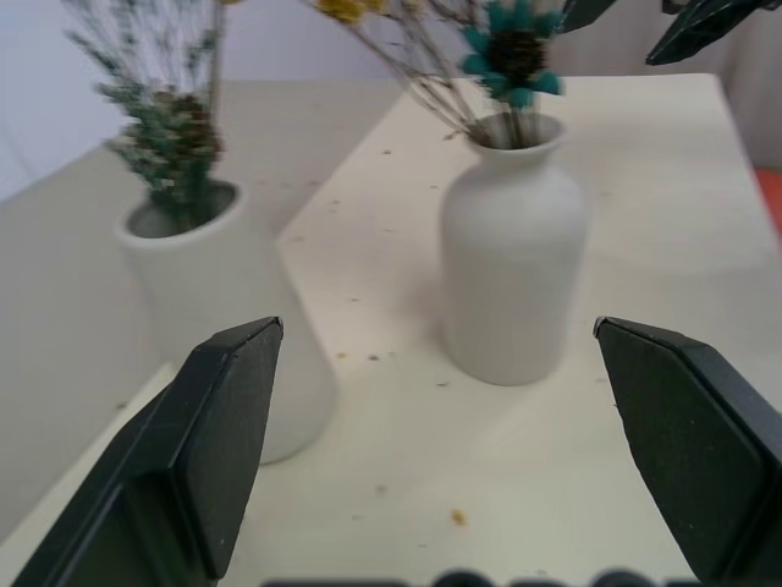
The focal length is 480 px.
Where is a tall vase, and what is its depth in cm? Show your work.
Pixel: (515, 219)
Edge pixels: (441, 250), (582, 250)
Apparent span = 582 - 441 = 141 px
Physical span ≈ 6.7 cm
Distance from the camera = focal length · physical span / apparent span = 480 · 6.7 / 141 = 22.8 cm
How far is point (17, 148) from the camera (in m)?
0.572
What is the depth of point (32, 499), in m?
0.260
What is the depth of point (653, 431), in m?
0.082
